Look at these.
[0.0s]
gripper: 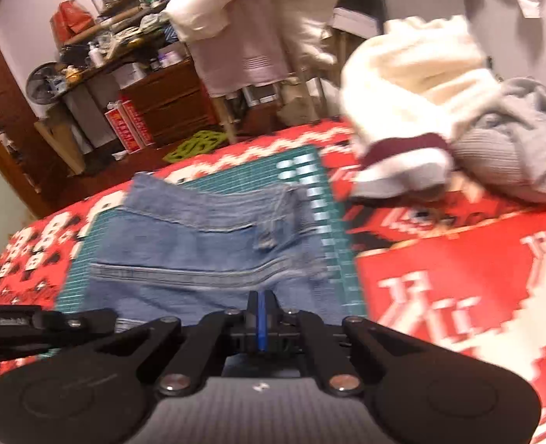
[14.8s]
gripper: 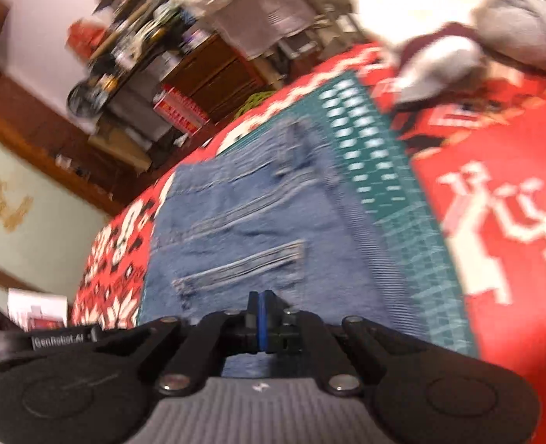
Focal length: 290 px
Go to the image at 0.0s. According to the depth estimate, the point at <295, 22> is 743 millimetres from the camera.
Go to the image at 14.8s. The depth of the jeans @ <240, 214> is 208 millimetres.
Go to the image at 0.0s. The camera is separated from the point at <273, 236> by 179 millimetres.
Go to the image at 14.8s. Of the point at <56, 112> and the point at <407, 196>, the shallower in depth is the point at <407, 196>.
